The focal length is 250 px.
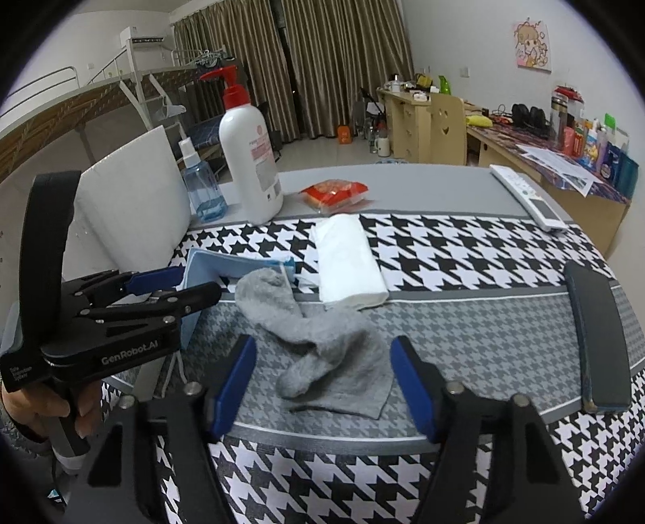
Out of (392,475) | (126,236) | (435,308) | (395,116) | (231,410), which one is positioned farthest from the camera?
(395,116)

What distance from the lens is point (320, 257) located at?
0.216 meters

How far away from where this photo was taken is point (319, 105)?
2912mm

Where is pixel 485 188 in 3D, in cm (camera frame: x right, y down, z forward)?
(24.7, -13.1, 30.1)

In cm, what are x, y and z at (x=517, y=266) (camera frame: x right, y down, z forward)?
(19.3, -0.8, 19.0)

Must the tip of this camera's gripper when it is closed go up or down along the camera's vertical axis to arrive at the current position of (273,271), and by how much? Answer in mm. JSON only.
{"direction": "up", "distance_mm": 39}

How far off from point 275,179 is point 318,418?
0.869 feet

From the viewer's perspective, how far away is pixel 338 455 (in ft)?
0.374

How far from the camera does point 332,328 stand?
11.5 centimetres

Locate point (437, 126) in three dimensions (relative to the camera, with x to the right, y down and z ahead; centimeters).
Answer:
(51.9, -67.1, 88.5)

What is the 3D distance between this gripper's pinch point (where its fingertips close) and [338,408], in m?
0.041

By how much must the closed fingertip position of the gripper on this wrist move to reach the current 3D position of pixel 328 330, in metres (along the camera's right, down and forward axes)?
(0.001, -0.010, -0.016)

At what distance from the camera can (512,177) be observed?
0.285 metres

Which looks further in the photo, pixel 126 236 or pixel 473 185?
pixel 473 185

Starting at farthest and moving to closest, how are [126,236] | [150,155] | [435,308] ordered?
[150,155] > [126,236] > [435,308]

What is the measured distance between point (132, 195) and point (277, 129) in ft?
12.127

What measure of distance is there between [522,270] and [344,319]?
195 millimetres

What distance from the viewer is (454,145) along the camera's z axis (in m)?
0.770

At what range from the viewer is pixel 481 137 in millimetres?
576

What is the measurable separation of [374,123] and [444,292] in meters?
2.981

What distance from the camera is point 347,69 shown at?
251.8 cm

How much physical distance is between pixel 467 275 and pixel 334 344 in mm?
152

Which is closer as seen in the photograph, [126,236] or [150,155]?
[126,236]

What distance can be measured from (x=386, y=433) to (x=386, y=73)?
382.6 centimetres

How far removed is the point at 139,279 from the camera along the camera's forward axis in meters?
0.165

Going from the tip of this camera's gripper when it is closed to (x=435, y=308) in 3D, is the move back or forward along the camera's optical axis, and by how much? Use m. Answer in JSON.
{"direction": "forward", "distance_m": 0.047}

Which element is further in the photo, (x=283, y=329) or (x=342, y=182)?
(x=342, y=182)
